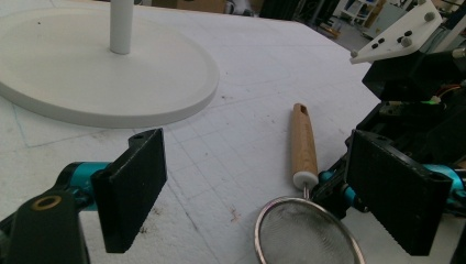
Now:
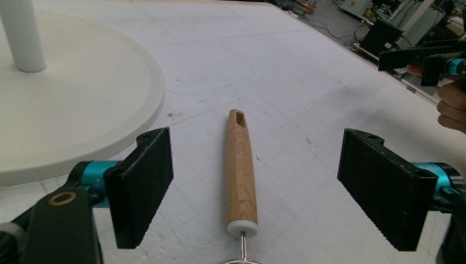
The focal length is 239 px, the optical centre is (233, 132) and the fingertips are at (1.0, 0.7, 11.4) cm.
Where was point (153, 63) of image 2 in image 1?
[208, 57]
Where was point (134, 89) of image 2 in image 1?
[195, 74]
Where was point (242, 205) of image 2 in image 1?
[306, 162]
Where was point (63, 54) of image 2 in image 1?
[141, 44]
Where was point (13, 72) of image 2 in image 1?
[107, 52]
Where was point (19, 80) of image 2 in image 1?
[111, 59]
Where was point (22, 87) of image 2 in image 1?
[115, 63]
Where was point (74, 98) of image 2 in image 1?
[151, 75]
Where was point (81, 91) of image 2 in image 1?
[156, 71]
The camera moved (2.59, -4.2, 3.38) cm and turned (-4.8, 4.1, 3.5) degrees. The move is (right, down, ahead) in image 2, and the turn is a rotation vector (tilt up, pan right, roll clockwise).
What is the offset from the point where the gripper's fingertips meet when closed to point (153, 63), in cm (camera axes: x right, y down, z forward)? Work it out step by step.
Same point in image 1: (208, 57)
Lens distortion: small
Corrected for the turn = (208, 57) rotated by (4.8, -4.1, -3.5) degrees = (184, 36)
Shift in x = 184 - 153 = 31 px
Pixels from centre = 184 - 233 = -49 px
Depth = (focal length · move right - pixels from centre · move ahead) / shift = (239 · 2.59 - (-49) · 3.38) / 31 = (619.01 - (-165.62)) / 31 = 784.63 / 31 = 25.3 cm
Right of the camera = (x - centre x) · depth / focal length = (153 - 233) · 25.3 / 239 = -8.5 cm
Down from the camera = (y - centre y) · depth / focal length = (63 - 132) · 25.3 / 239 = -7.3 cm
From the fingertips = (right, down, depth) - fingertips = (-8.5, -7.3, 25.3) - (1.0, 0.7, 11.4) = (-9.5, -8.0, 13.9) cm
Between the fingers? no
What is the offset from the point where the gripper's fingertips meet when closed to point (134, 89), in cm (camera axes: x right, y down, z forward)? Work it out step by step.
Same point in image 1: (195, 74)
Lens distortion: small
Corrected for the turn = (195, 74) rotated by (4.8, -4.1, -3.5) degrees = (172, 54)
Shift in x = 172 - 134 = 38 px
Pixels from centre = 172 - 233 = -61 px
Depth = (focal length · move right - pixels from centre · move ahead) / shift = (239 · 2.59 - (-61) · 3.38) / 38 = (619.01 - (-206.18)) / 38 = 825.19 / 38 = 21.7 cm
Right of the camera = (x - centre x) · depth / focal length = (134 - 233) · 21.7 / 239 = -9.0 cm
Down from the camera = (y - centre y) · depth / focal length = (89 - 132) · 21.7 / 239 = -3.9 cm
From the fingertips = (right, down, depth) - fingertips = (-9.0, -3.9, 21.7) - (1.0, 0.7, 11.4) = (-10.0, -4.6, 10.3) cm
Between the fingers? no
